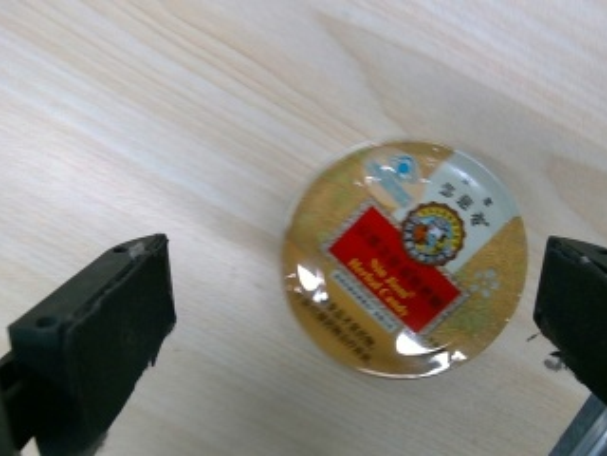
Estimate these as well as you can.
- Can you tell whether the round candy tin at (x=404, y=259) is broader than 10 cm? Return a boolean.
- False
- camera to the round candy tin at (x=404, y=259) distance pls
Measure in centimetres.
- 11.9 cm.
